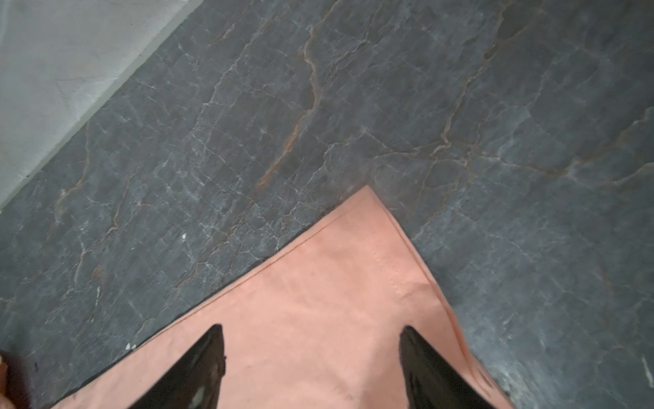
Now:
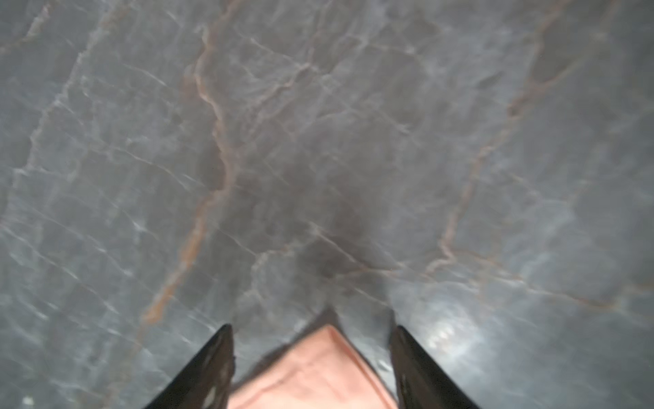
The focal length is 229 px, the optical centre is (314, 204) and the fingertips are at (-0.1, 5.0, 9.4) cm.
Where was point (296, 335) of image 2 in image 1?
[347, 194]
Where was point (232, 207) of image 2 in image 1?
[316, 118]
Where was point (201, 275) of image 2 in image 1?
[294, 158]
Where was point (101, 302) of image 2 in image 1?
[235, 175]
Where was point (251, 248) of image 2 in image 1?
[324, 142]
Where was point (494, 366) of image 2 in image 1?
[480, 216]
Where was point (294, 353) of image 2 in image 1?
[345, 204]
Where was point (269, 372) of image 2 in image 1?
[328, 216]
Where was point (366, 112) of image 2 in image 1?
[397, 62]
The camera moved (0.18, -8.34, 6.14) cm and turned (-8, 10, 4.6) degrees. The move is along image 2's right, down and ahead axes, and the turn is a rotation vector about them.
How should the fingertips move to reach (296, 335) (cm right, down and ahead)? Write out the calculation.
Match in image 1: (347, 194)
Lens distortion: small
With the camera's turn undone = (347, 194) rotated by (8, -10, -4.6) degrees = (305, 161)
Disparity in y = 161 - 335 = -174 px
Pixels from centre = 161 - 204 = -43 px
Depth = (focal length × move down - pixels from centre × move ahead) / disparity = (229 × (-8.34) - (-43) × 6.14) / (-174) = (-1909.86 - (-264.02)) / (-174) = -1645.84 / (-174) = 9.5 cm
Right of the camera ≈ -0.7 cm
Down from the camera ≈ 5.1 cm
From the fingertips = (right, down, depth) - fingertips = (-0.7, 5.1, 9.5) - (-0.1, 5.0, 9.4) = (-0.6, 0.1, 0.1) cm
Is that point where the fingertips would close? yes
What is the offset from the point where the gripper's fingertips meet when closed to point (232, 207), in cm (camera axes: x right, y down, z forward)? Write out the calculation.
Match in image 1: (316, 118)
Lens distortion: small, but non-square pixels can throw off triangulation
Depth ≈ 9.7 cm
Right of the camera = (x - centre x) × depth / focal length = (232 - 314) × 9.7 / 229 = -3.5 cm
Down from the camera = (y - centre y) × depth / focal length = (207 - 204) × 9.7 / 229 = 0.1 cm
From the fingertips = (right, down, depth) - fingertips = (-3.5, 0.1, 9.7) - (-0.1, 5.0, 9.4) = (-3.4, -4.9, 0.3) cm
Is that point where the fingertips would close? no
